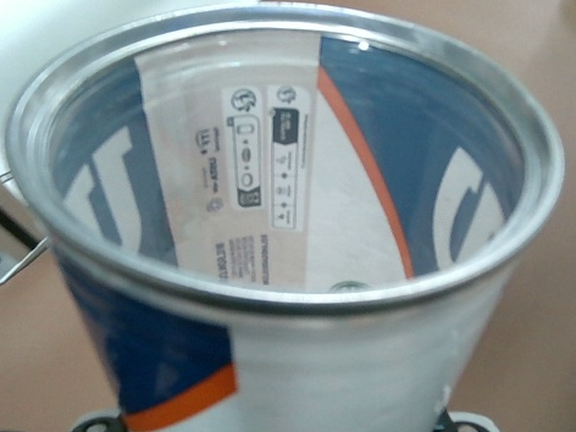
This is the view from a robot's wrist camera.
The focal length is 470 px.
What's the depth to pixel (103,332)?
3.2 inches
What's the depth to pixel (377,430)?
3.4 inches
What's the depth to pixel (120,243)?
5.2 inches
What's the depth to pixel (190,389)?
3.1 inches
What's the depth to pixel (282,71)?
5.4 inches
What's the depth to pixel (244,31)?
5.2 inches
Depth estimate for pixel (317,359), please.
2.7 inches
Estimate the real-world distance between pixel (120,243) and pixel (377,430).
3.3 inches
